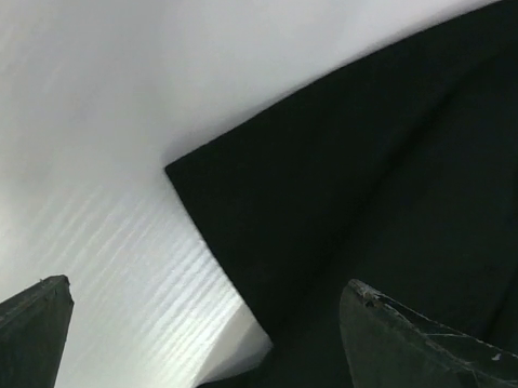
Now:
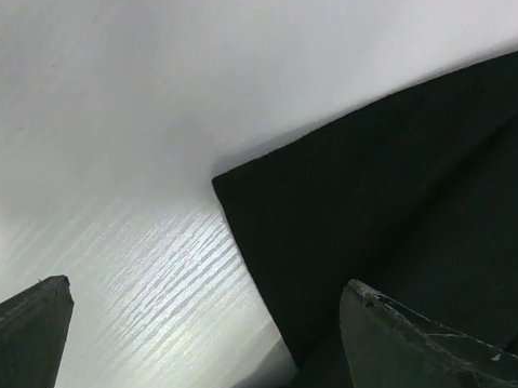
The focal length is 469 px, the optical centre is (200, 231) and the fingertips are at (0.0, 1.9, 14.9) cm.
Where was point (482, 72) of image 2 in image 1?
[426, 38]
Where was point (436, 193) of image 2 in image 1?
[392, 163]
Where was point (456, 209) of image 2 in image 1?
[415, 177]
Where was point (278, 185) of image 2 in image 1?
[231, 168]
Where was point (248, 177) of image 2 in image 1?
[199, 163]
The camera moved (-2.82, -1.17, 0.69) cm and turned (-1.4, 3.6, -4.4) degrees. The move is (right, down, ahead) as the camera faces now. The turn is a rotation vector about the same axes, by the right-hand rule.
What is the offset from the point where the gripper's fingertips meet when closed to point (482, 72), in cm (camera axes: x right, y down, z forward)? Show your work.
Same point in image 1: (426, 38)
Lens distortion: small
With the camera's turn undone = (426, 38) rotated by (1.4, -3.6, 4.4) degrees = (407, 47)
Shift in x = 407 - 482 = -75 px
Pixels from centre = 407 - 200 = 207 px
Depth = (focal length * move right - pixels from centre * move ahead) / shift = (469 * (-2.82) - 207 * 0.69) / (-75) = (-1322.58 - 142.83) / (-75) = -1465.41 / (-75) = 19.5 cm
Right of the camera ≈ 11.9 cm
Down from the camera ≈ -6.7 cm
Offset = (right, down, depth) - fingertips = (11.9, -6.7, 19.5) - (0.0, 1.9, 14.9) = (11.9, -8.6, 4.6) cm
Between the fingers? no
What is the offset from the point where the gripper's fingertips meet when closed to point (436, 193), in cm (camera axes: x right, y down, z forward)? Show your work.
Same point in image 1: (392, 163)
Lens distortion: small
With the camera's turn undone = (392, 163) rotated by (1.4, -3.6, 4.4) degrees = (364, 167)
Shift in x = 364 - 436 = -72 px
Pixels from centre = 364 - 200 = 164 px
Depth = (focal length * move right - pixels from centre * move ahead) / shift = (469 * (-2.82) - 164 * 0.69) / (-72) = (-1322.58 - 113.16) / (-72) = -1435.74 / (-72) = 19.9 cm
Right of the camera = (x - centre x) * depth / focal length = (436 - 200) * 19.9 / 469 = 10.0 cm
Down from the camera = (y - centre y) * depth / focal length = (193 - 231) * 19.9 / 469 = -1.6 cm
Offset = (right, down, depth) - fingertips = (10.0, -1.6, 19.9) - (0.0, 1.9, 14.9) = (10.0, -3.5, 5.0) cm
Between the fingers? no
